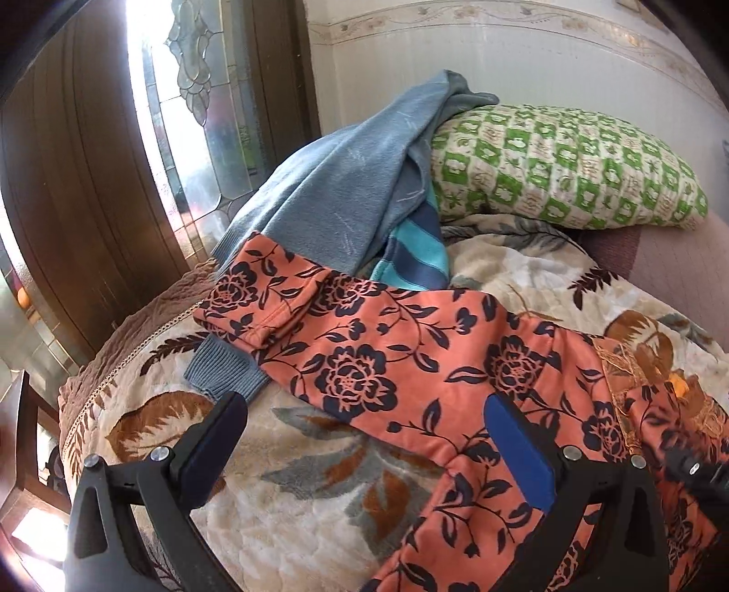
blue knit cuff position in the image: column 223, row 369
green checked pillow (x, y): column 561, row 169
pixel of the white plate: no white plate visible
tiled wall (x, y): not found
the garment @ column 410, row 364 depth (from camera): 238 mm
